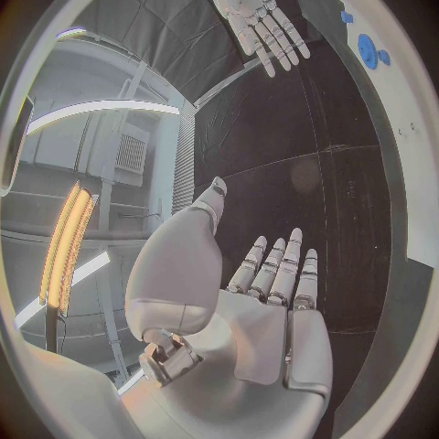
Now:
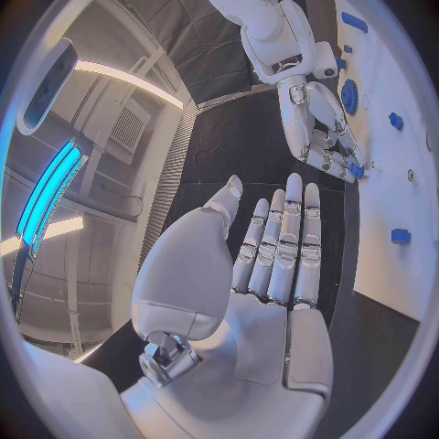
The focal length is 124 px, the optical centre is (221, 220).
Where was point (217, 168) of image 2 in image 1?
[230, 160]
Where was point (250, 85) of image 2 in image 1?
[242, 64]
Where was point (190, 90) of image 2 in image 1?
[182, 91]
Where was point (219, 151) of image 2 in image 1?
[227, 141]
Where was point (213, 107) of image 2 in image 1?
[210, 100]
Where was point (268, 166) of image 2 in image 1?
[283, 141]
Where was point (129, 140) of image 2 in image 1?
[135, 163]
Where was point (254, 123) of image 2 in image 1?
[257, 101]
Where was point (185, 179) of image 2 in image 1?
[198, 182]
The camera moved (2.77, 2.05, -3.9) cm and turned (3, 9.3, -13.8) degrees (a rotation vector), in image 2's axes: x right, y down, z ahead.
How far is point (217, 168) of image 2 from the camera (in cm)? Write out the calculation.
Same point in image 1: (230, 160)
Lens distortion: too large to triangulate
Depth by eye ≈ 77.6 cm
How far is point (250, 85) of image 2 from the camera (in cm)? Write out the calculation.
Same point in image 1: (242, 64)
Lens distortion: too large to triangulate
Depth by eye ≈ 74.3 cm
